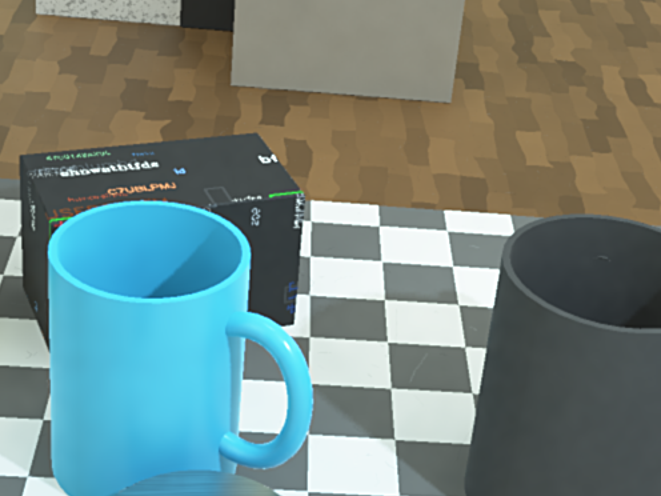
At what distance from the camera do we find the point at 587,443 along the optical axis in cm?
54.3

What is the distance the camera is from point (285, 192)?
0.669 meters

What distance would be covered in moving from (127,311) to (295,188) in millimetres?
165

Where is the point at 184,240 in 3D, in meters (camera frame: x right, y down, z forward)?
(-0.060, -0.003, 0.596)

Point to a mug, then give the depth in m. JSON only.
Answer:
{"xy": [156, 354], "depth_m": 0.538}

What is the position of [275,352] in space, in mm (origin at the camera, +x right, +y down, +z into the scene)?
(-21, 39, 543)

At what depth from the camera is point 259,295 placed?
0.689 meters

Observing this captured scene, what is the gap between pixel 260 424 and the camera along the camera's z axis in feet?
2.091

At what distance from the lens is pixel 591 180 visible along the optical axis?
270.7cm

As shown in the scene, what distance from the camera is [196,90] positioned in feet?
9.524

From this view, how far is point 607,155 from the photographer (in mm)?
2808

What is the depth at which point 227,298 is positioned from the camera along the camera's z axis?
0.544 m
